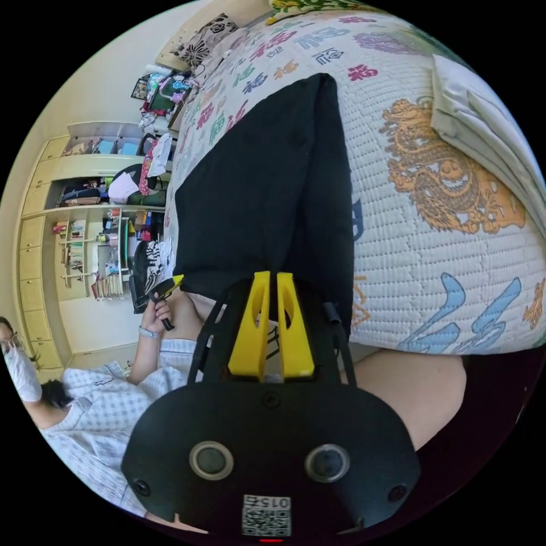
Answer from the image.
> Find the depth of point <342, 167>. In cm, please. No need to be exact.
14 cm
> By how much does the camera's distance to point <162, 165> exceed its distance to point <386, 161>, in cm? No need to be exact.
87 cm
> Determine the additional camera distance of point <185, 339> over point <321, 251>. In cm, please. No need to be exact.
28 cm
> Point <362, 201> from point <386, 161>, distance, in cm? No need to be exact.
5 cm
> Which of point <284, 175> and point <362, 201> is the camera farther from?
point <284, 175>
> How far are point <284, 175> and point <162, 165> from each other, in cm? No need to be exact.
151 cm
